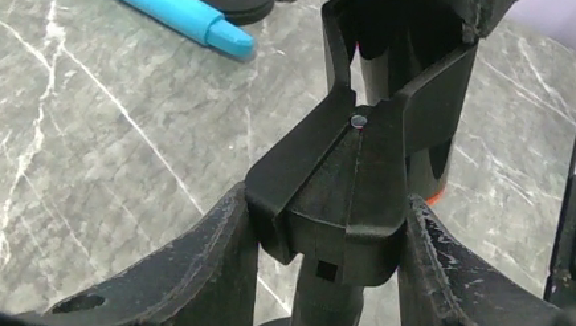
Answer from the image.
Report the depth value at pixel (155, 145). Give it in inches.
16.6
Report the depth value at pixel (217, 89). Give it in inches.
18.6
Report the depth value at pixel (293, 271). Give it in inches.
3.7
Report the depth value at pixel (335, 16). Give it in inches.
6.3
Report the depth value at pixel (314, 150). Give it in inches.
5.6
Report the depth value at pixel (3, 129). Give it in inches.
16.0
